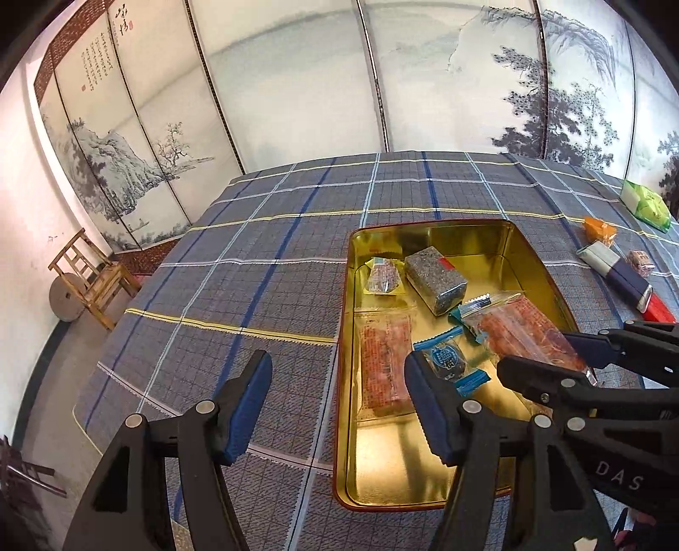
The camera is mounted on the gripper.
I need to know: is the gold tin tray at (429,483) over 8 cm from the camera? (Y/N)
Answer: Y
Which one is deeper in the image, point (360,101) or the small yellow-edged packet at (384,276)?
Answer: point (360,101)
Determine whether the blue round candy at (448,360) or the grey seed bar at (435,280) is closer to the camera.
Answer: blue round candy
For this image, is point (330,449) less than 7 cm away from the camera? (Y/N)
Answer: N
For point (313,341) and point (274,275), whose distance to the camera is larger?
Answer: point (274,275)
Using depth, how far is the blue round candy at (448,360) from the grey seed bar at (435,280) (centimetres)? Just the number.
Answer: 7.4
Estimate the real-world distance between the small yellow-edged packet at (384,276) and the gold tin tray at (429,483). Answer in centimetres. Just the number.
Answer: 17.6
